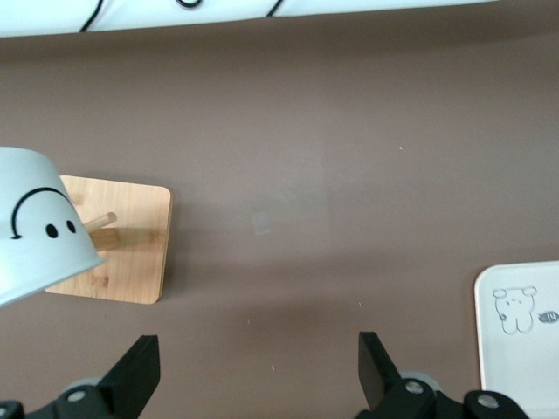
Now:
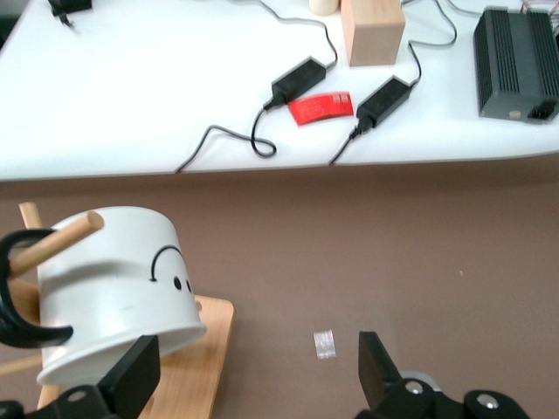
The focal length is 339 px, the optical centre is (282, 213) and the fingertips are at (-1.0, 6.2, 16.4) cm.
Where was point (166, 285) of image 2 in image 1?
[36, 238]
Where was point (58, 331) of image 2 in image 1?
out of view
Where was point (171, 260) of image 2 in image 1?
[40, 206]
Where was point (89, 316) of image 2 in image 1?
out of view
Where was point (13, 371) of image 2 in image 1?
out of view
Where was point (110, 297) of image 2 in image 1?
out of view
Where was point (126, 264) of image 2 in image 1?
out of view
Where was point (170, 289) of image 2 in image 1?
[43, 241]
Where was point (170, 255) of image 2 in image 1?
[38, 201]
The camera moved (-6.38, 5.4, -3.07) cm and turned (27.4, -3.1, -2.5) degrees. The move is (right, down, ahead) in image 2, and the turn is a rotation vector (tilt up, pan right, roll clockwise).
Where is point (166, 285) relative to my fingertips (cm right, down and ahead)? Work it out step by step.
In image 1: (36, 238)
Lens distortion: small
Without the rotation = (36, 238) rotated by (-27.4, 3.1, 2.5) degrees = (23, 404)
Shift in x = 23 − 166 = -143 px
Pixels from centre = 23 − 282 = -259 px
Depth = (focal length × move right − pixels from centre × move ahead) / shift = (339 × (-6.38) − (-259) × (-3.07)) / (-143) = (-2162.82 − 795.13) / (-143) = -2957.95 / (-143) = 20.7 cm
Right of the camera = (x − centre x) × depth / focal length = (166 − 282) × 20.7 / 339 = -7.1 cm
Down from the camera = (y − centre y) × depth / focal length = (285 − 213) × 20.7 / 339 = 4.4 cm
Offset = (right, down, depth) − fingertips = (-7.1, 4.4, 20.7) − (-1.0, 6.2, 16.4) = (-6.1, -1.8, 4.3) cm
Between the fingers? no
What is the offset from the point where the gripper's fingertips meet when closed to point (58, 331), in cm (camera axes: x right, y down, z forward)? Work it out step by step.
In image 1: out of view, so can't triangulate
Depth by eye ≈ 16.9 cm
Right of the camera ≈ -11.3 cm
Down from the camera ≈ 6.0 cm
Offset = (right, down, depth) − fingertips = (-11.3, 6.0, 16.9) − (-1.0, 6.2, 16.4) = (-10.3, -0.2, 0.5) cm
Between the fingers? no
